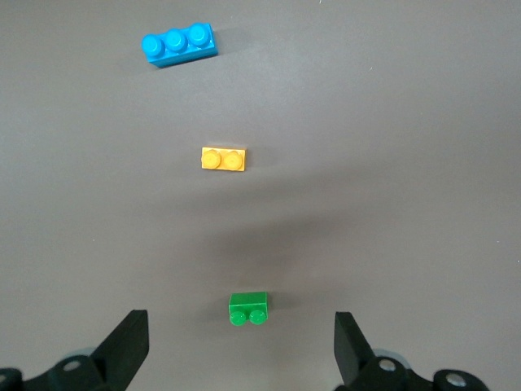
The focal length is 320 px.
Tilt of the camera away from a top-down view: 13°
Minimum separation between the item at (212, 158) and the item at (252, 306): 0.216 m
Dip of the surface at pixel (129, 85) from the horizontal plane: 0°
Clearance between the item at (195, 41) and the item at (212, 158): 0.121 m
